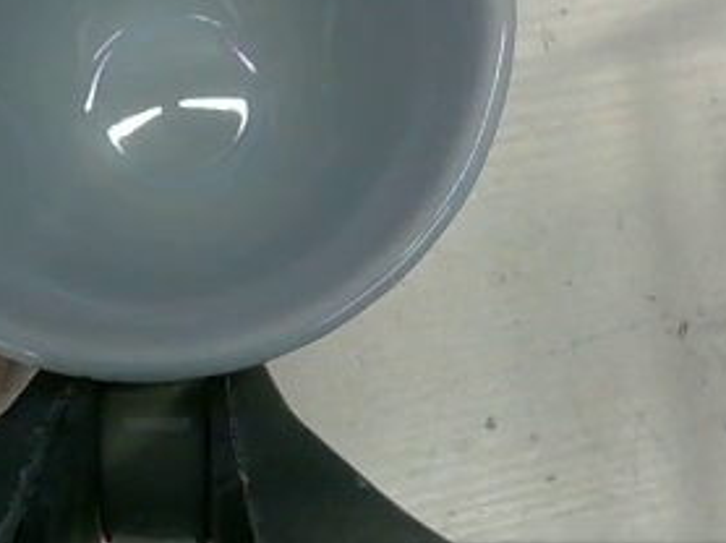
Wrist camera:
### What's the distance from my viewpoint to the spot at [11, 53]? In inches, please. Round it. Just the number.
5

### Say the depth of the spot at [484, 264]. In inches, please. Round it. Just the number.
8

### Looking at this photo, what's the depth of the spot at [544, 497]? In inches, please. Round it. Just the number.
9

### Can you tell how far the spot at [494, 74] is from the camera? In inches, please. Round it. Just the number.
5

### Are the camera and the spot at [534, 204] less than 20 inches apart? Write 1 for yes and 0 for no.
1

